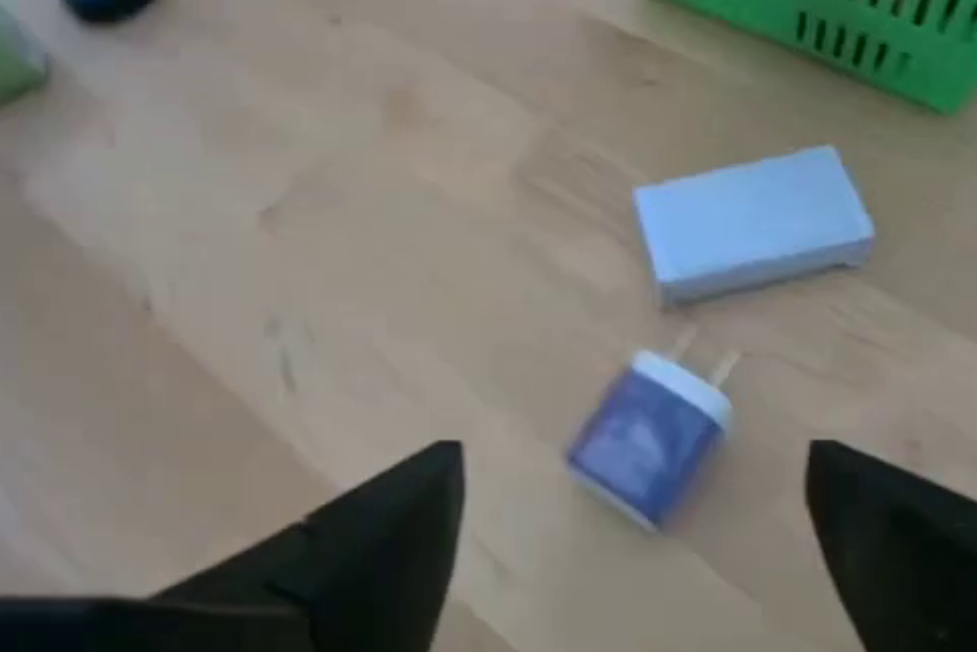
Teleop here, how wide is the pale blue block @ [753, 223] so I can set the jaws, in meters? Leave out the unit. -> 0.035
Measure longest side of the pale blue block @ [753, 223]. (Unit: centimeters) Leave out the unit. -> 6.0
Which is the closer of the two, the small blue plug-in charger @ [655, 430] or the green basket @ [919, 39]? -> small blue plug-in charger
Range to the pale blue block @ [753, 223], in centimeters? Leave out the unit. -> 18.5
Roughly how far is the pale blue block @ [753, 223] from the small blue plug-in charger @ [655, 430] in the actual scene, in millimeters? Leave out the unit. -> 72
